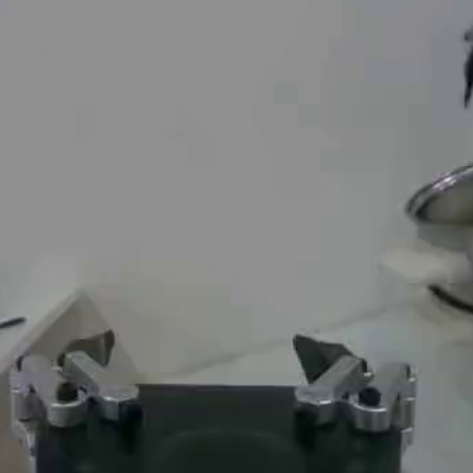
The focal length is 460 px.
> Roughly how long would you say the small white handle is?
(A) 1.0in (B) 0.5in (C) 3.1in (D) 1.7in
C
